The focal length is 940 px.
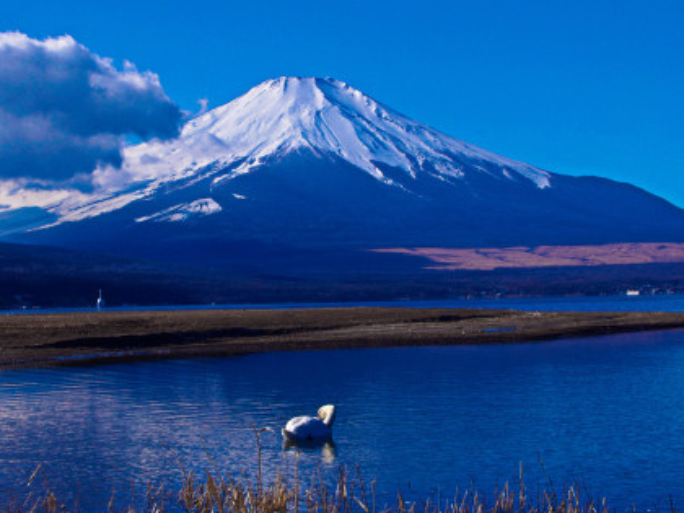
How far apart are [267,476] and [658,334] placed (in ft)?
147

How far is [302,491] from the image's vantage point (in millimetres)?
15724

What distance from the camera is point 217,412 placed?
25476 mm

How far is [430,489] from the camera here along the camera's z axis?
15833 mm

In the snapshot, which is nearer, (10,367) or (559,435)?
(559,435)

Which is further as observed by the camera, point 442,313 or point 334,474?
point 442,313

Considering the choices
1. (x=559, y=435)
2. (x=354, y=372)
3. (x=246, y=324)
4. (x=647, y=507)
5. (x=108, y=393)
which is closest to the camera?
(x=647, y=507)

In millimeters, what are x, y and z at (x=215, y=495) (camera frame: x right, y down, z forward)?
(-1620, 3072, 11974)

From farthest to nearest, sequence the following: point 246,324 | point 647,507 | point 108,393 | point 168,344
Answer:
point 246,324 > point 168,344 > point 108,393 > point 647,507

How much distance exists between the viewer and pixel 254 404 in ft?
89.3

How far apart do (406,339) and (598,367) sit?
1466 centimetres

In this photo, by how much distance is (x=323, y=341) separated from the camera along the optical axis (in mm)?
50290

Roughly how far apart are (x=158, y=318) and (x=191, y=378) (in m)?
31.9

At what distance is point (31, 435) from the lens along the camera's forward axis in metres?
21.4

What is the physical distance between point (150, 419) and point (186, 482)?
31.7ft

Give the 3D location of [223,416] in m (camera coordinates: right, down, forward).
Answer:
(-3.14, 4.25, 24.82)

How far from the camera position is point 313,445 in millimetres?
20131

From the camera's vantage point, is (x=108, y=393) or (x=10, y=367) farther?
(x=10, y=367)

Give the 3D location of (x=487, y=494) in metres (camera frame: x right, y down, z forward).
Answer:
(2.38, 3.90, 15.52)

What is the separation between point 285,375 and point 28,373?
10065 mm

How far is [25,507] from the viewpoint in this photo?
46.9 feet

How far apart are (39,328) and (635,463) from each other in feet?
147

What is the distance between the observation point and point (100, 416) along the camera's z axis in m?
24.6
